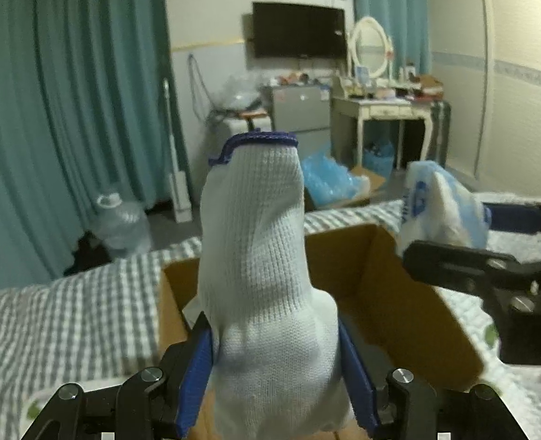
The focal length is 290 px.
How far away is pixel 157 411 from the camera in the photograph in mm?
57

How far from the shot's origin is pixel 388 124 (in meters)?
2.26

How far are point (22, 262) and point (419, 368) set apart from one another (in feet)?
4.88

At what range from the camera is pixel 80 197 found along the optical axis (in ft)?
5.71

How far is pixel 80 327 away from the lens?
0.31 m

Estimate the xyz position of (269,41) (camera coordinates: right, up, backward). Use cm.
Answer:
(-1.0, 123.9, -173.3)

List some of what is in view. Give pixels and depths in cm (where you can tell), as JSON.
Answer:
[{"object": "blue cuff", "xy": [264, 139], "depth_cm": 8.5}, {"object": "grey checked blanket", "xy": [16, 330]}, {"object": "open cardboard box", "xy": [410, 302], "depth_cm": 23.5}]

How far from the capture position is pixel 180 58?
1661mm

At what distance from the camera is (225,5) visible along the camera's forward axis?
1.57 meters

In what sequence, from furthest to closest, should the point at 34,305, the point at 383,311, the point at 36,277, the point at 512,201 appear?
the point at 36,277, the point at 512,201, the point at 34,305, the point at 383,311

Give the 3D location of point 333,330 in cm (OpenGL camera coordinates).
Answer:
(2.2, -3.8, -9.5)

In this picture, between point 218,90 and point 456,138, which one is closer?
point 218,90

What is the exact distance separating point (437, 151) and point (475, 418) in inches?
102.61

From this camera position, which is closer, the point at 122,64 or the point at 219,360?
the point at 219,360

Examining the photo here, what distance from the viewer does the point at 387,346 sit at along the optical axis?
267 millimetres

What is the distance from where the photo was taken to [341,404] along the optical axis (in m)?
0.09

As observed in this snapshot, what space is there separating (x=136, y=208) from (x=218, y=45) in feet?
3.95

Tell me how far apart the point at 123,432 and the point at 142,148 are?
6.875ft
